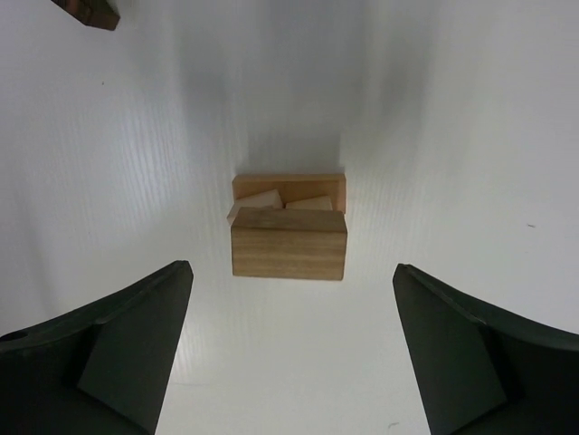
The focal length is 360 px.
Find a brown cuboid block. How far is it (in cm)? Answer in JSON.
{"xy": [276, 244], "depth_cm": 18.3}
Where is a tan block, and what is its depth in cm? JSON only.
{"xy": [270, 198], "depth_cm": 22.0}
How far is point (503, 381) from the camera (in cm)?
7.1
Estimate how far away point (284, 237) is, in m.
0.182
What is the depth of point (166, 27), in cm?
20.9
